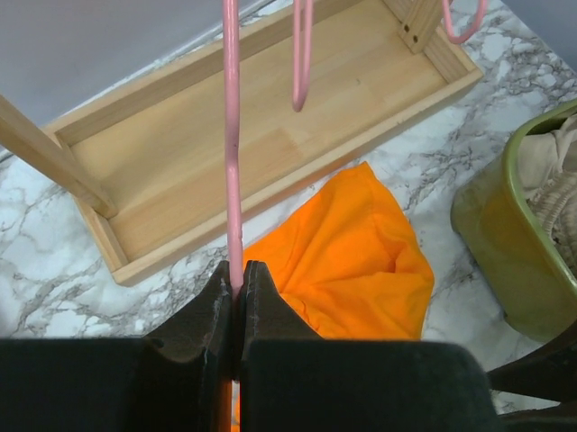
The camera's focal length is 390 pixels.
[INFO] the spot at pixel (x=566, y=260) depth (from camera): 44.5 centimeters
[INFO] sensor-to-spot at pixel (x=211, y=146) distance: 55.4 centimeters
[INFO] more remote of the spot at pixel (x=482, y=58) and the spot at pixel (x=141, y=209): The spot at pixel (x=482, y=58)
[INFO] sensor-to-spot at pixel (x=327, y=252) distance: 51.4 centimeters
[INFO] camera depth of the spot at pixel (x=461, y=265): 54.9 centimeters
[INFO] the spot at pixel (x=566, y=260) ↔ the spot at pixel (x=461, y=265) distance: 12.6 centimeters
